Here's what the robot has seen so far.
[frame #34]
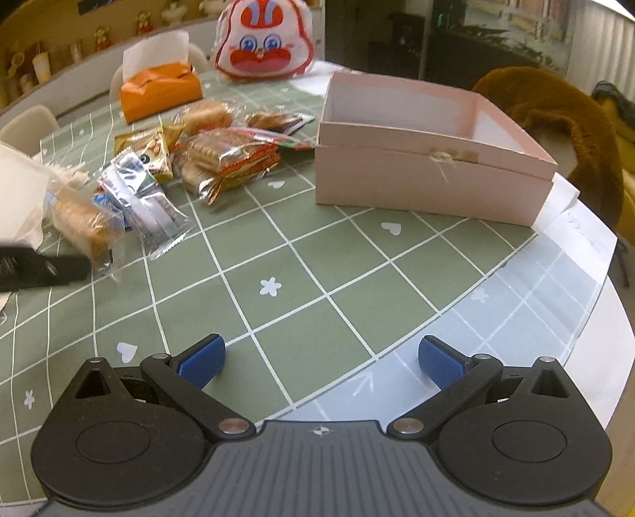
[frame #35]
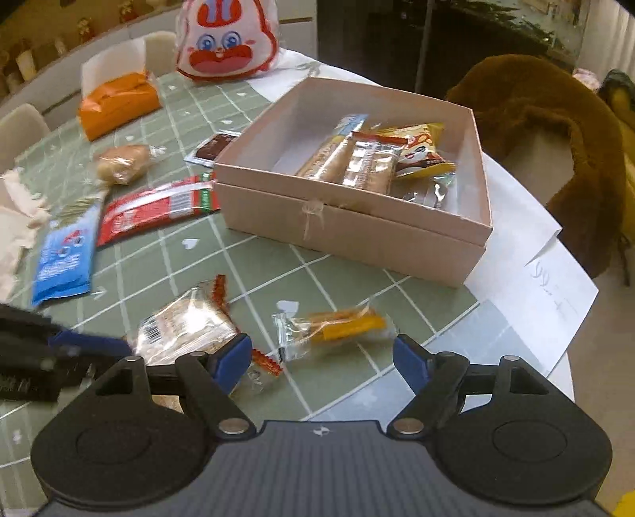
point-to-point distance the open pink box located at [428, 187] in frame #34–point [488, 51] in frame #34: 81.3 in
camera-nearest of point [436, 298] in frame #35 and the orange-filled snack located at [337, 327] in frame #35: The orange-filled snack located at [337, 327] in frame #35
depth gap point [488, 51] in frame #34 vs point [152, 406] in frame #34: 50.4 in
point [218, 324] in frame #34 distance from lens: 6.5 in
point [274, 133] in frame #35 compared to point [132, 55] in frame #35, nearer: Point [274, 133] in frame #35
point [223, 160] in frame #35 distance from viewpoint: 8.2 in
